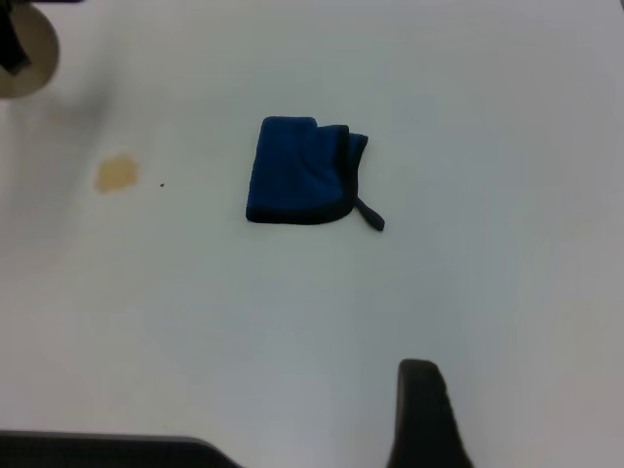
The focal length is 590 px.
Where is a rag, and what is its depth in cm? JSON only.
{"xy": [300, 171], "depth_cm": 57.7}
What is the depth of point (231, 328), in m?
0.504
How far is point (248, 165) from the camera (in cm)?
60.0
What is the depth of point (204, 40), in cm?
70.5
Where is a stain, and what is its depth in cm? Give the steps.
Position in the image: (117, 175)
Edges: (94, 180), (140, 165)
Apparent size = sqrt((140 - 94)**2 + (180 - 165)**2) = 48 px
Actual size ~ 4.6 cm
Distance = focal length * actual size / apparent size = 590 * 4.6 / 48 = 56.5 cm
